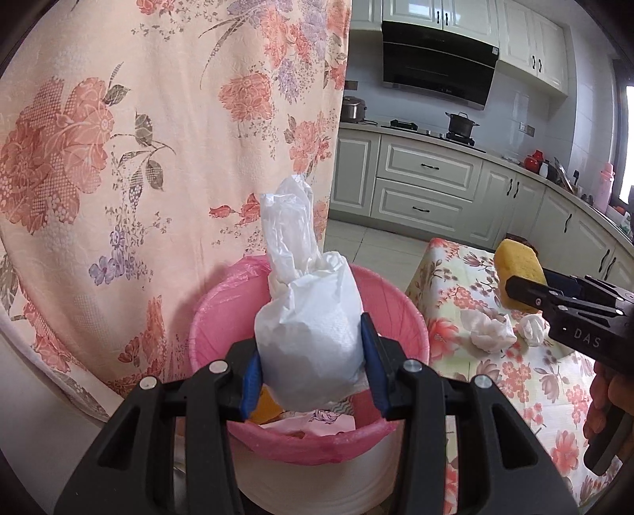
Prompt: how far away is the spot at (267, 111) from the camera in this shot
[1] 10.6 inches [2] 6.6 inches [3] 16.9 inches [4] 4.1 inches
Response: 1

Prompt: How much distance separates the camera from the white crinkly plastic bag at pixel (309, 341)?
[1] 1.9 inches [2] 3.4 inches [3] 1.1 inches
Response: 2

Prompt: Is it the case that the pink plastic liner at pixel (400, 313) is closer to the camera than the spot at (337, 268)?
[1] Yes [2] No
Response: 2

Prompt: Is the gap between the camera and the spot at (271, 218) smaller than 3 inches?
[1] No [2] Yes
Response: 1

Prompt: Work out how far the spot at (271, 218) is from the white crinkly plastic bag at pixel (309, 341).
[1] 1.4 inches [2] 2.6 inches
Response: 2

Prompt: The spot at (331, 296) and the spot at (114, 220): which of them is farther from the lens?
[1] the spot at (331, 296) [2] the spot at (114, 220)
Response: 2

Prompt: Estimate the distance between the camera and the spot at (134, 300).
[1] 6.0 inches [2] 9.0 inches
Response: 1

